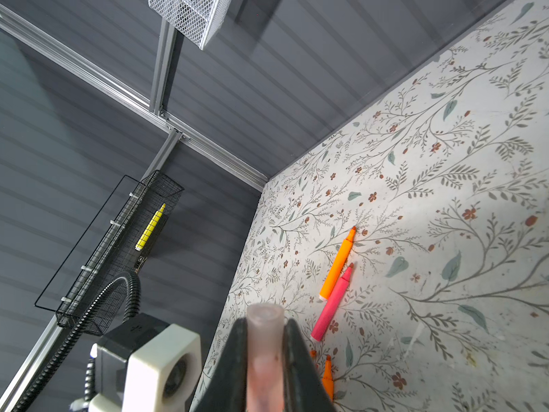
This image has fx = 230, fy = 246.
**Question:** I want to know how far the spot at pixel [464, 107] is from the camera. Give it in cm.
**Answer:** 32.0 centimeters

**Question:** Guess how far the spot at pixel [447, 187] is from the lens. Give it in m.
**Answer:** 0.292 meters

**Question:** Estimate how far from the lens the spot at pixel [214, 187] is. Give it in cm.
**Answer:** 84.5 centimeters

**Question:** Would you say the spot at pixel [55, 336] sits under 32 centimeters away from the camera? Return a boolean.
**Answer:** false

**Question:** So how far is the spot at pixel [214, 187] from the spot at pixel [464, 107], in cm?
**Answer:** 71.6 centimeters

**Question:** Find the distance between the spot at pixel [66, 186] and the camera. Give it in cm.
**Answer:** 61.3 centimeters

